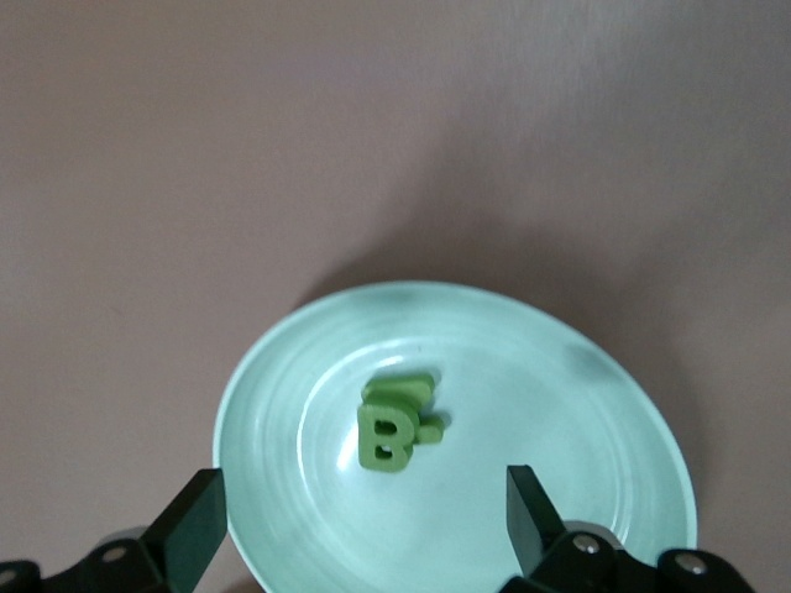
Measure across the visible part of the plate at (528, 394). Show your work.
True size ~ 18.3 cm
Opposite edges: (215, 437), (672, 437)
Apparent size = 672 - 215 = 457 px
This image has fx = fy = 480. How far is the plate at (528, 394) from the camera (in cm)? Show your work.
Distance = focal length * true size / apparent size = 480 * 18.3 / 457 = 19.2 cm
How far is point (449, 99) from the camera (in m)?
0.18
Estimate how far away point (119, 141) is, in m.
0.22
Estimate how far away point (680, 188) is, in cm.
16.6
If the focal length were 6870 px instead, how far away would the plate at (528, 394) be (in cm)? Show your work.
Distance = focal length * true size / apparent size = 6870 * 18.3 / 457 = 275.1 cm
